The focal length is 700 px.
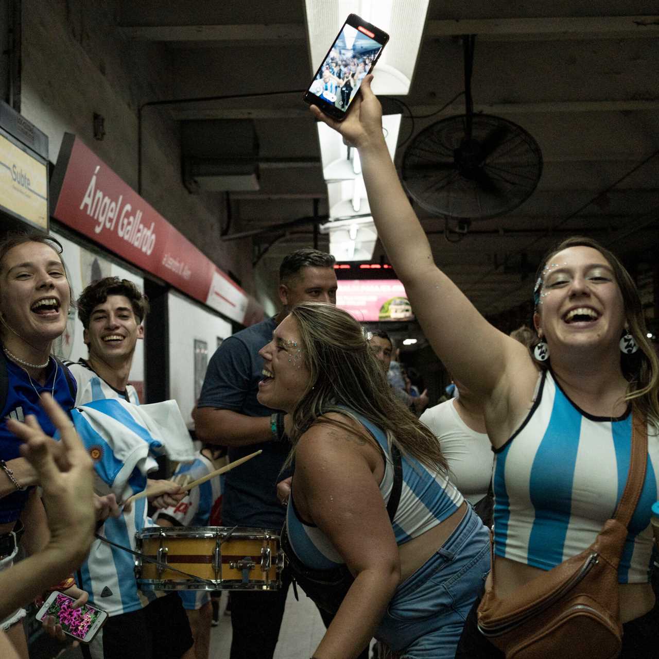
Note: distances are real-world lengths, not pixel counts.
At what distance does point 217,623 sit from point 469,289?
538 inches

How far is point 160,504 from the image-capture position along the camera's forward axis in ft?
7.73

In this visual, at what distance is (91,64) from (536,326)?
3.85 meters

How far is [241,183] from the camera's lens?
24.8 feet

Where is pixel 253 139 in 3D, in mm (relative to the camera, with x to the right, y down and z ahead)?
(-788, -1974, 7297)

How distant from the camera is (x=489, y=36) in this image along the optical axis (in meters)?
5.75

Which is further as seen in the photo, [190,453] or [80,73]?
[80,73]

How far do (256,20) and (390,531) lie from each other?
450 centimetres

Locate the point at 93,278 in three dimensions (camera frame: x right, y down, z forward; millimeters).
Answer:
(-1447, -312, 4320)

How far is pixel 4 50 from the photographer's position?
10.9 feet

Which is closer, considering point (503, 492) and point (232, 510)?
point (503, 492)

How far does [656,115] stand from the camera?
727 centimetres

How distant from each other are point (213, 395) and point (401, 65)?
76.8 inches

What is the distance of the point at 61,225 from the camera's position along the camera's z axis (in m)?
3.82

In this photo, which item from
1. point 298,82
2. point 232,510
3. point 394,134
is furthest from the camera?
point 298,82

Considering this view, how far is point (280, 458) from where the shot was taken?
277 centimetres

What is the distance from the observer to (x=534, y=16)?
505cm

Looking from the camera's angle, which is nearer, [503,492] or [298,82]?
[503,492]

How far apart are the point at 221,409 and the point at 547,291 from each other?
5.00ft

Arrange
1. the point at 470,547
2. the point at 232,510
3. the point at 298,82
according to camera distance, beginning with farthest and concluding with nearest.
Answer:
the point at 298,82 → the point at 232,510 → the point at 470,547

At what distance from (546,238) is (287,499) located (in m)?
10.9

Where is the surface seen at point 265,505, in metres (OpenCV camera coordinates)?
(-0.24, 0.67, 2.70)

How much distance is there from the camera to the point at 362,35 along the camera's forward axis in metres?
1.99
